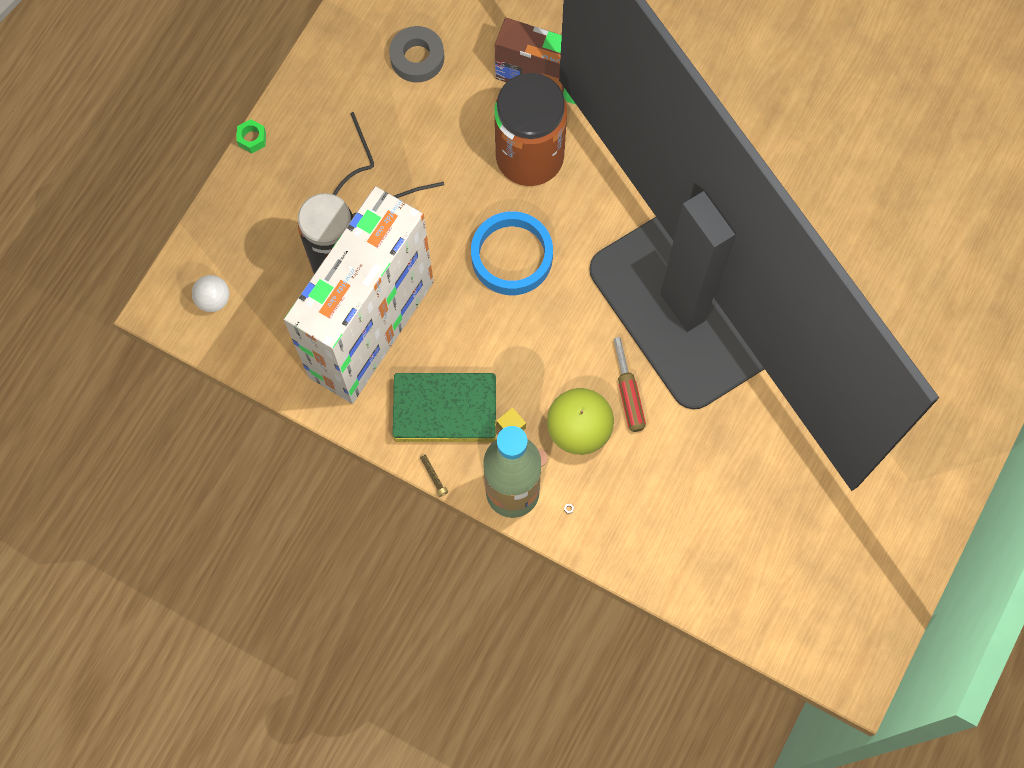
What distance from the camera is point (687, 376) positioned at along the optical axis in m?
1.856

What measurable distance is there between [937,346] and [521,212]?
0.501 meters

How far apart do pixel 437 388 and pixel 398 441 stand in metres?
0.074

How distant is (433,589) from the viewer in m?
2.548

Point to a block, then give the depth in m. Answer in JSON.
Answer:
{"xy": [511, 420], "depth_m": 1.828}

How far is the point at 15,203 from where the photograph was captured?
2.730 meters

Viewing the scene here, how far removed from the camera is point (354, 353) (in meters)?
1.744

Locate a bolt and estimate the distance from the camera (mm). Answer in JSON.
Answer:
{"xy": [434, 476], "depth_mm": 1826}

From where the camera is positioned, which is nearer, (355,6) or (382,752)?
(355,6)

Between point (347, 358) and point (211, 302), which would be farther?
point (211, 302)

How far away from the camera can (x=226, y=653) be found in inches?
99.25

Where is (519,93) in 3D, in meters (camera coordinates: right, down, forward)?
(0.008, -0.321, 1.809)

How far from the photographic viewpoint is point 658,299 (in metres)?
1.882

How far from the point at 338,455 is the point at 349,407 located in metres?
0.761

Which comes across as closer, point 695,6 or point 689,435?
point 689,435

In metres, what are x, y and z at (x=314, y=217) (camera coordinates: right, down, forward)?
(-0.214, -0.180, 1.774)

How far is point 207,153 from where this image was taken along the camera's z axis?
9.037ft

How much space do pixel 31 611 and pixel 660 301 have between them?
121.3 cm

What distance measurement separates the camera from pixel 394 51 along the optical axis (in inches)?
77.21
